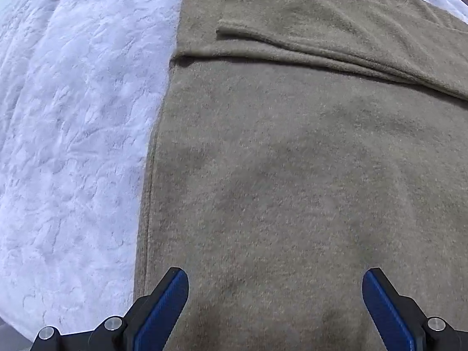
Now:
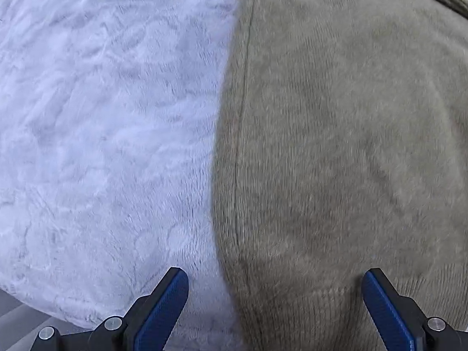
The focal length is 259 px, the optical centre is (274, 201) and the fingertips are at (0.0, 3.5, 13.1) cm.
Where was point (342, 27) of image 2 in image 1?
[258, 151]
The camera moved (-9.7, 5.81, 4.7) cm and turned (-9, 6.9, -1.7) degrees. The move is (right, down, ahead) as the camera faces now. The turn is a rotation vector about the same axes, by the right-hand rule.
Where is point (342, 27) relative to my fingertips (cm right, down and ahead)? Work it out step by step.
In image 1: (258, 151)
Lens distortion: too large to triangulate
Depth by eye ≈ 14.6 cm
Right of the camera ≈ 4.7 cm
Down from the camera ≈ -12.1 cm
From the fingertips = (right, down, depth) - fingertips = (4.7, -12.1, 14.6) - (0.0, 3.5, 13.1) = (4.7, -15.6, 1.5) cm
If I closed now, would that point be between the fingertips? no
